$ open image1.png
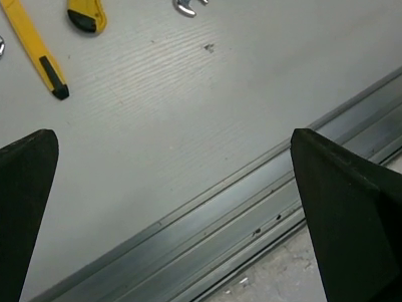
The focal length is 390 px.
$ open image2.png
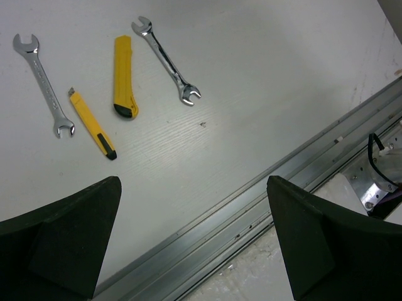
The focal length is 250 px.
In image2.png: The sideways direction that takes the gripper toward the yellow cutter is left.
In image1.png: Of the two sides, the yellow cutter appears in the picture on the left.
